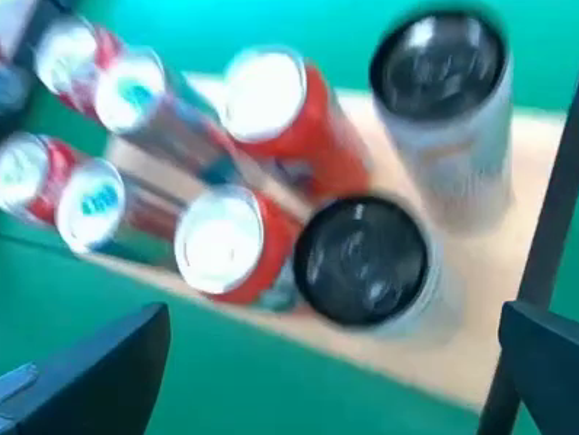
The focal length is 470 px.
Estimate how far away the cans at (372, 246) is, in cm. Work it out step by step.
True span ~ 5.1 cm
Opposite edges: (370, 196), (378, 331)
Span in the image = sqrt((378 - 370)**2 + (331 - 196)**2) = 135 px
Depth = focal length * true span / span in the image = 470 * 5.1 / 135 = 17.8 cm
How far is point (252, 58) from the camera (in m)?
0.263
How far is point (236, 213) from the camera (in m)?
0.247
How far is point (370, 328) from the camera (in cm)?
17.3
